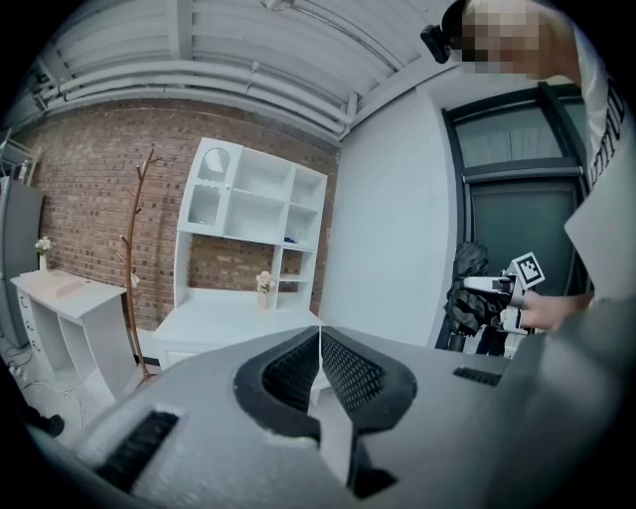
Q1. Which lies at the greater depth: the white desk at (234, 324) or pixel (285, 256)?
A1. pixel (285, 256)

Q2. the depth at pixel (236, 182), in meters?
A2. 1.007 m

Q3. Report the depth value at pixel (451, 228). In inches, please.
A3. 26.5 in

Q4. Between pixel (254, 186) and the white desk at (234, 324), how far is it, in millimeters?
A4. 1034 mm

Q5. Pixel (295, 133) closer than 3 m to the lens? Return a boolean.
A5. true

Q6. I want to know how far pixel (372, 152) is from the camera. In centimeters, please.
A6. 114.8 cm

